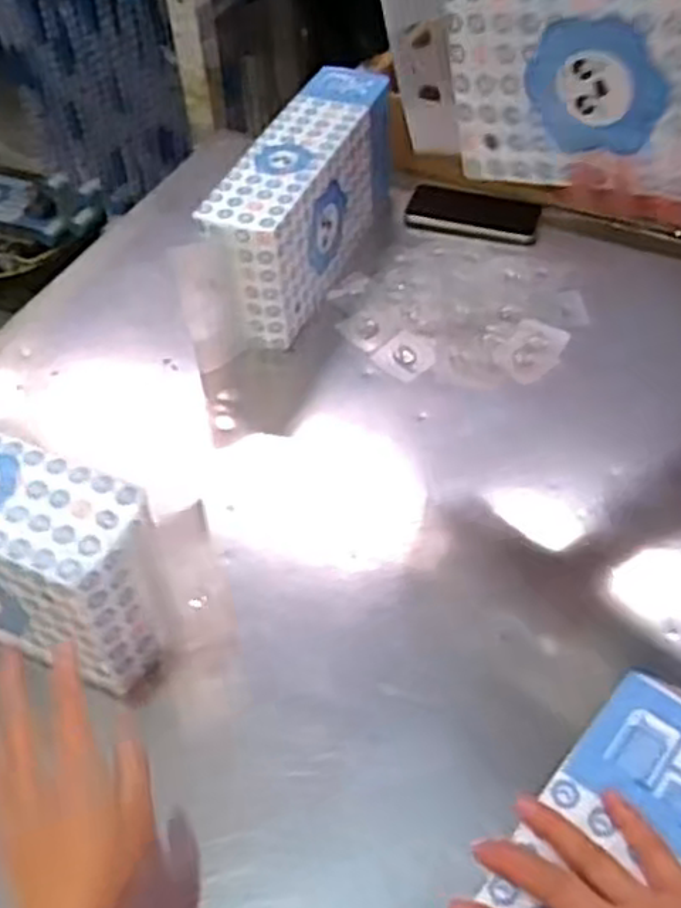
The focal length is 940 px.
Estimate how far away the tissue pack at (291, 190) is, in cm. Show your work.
Edge pixels: (388, 80), (232, 282)
True size ≈ 28.6 cm
Apparent size = √((388 - 232)² + (282 - 80)²) = 255 px
Depth = focal length × true size / apparent size = 940 × 28.6 / 255 = 105.4 cm
